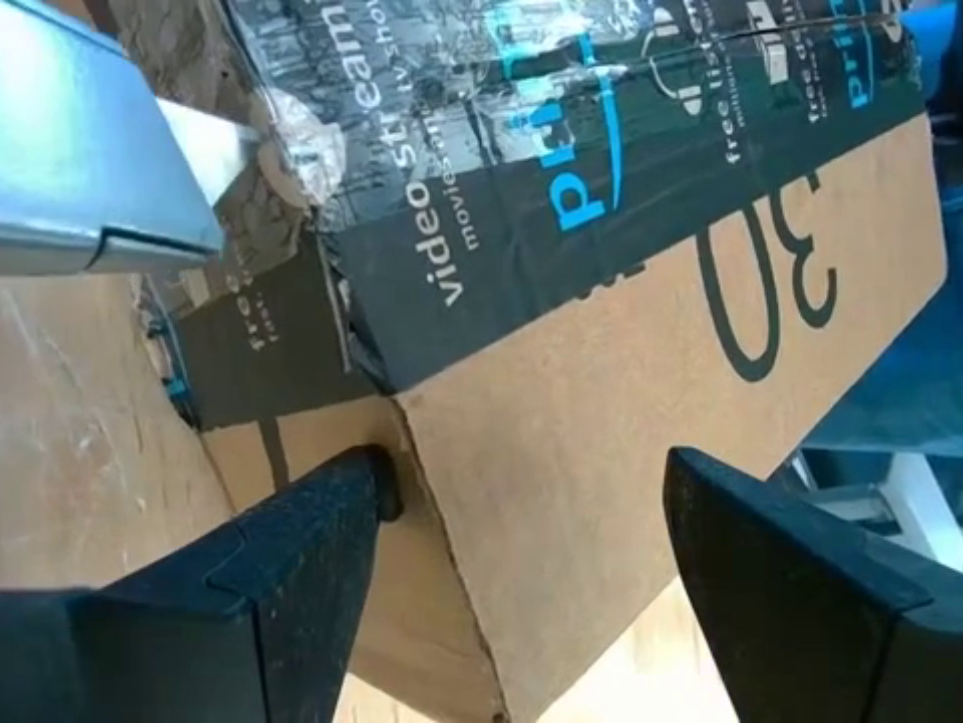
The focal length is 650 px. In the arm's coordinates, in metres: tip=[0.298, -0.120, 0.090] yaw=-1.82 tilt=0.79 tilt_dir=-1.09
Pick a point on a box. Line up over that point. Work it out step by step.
Box: at (681, 268)
Spot straight below the gripper: (497, 480)
Gap right in the image ≈ 0.057 m
Gap up in the image ≈ 0.049 m
Image right, in the arm's axes = (cos(yaw), sin(yaw)) = (cos(-1.82), sin(-1.82)) = (-0.247, -0.969)
Image up, in the arm's axes = (-sin(yaw), cos(yaw)) = (0.969, -0.247)
Move = gap right · image right + gap up · image up = 0.057 · (-0.247, -0.969) + 0.049 · (0.969, -0.247) = (0.033, -0.067) m
New position = tip + move = (0.298, -0.120) + (0.033, -0.067) = (0.331, -0.187) m
Distance to move = √(0.033² + (-0.067)²) = 0.075 m
Lined up before the move (within 0.02 m)? 0.075 ≥ 0.02, so no
